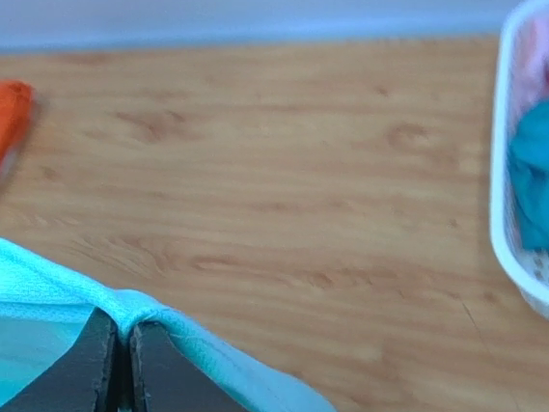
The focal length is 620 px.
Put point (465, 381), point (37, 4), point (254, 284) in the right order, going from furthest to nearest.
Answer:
point (37, 4), point (254, 284), point (465, 381)

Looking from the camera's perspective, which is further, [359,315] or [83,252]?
[83,252]

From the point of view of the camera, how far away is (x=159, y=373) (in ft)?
0.293

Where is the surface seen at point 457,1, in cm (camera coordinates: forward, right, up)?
(78.7, 20.3, 23.5)

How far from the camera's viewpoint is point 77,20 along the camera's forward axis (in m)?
0.932

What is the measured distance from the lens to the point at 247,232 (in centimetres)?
70.0

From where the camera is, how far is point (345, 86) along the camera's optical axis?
79.2 cm

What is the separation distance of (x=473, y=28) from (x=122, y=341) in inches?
30.20

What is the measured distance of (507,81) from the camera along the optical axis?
63.2cm

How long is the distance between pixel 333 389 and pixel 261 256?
0.161m

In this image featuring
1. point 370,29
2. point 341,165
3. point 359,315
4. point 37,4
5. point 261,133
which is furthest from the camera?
point 37,4

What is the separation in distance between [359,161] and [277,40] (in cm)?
24.2

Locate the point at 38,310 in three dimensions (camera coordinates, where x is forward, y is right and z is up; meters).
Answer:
(0.141, -0.056, -0.025)

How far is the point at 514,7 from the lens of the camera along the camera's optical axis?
0.779m

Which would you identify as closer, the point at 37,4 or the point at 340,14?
the point at 340,14

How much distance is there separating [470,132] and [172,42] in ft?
1.436

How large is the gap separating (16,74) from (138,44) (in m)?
0.219

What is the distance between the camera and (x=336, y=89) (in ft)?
2.595

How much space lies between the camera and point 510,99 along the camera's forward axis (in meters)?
0.633

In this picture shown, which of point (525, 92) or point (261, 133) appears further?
point (261, 133)

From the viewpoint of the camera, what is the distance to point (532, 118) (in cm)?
62.9

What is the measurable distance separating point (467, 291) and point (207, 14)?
19.97 inches

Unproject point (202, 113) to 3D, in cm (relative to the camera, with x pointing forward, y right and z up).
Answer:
(81.9, -9.7, 12.1)
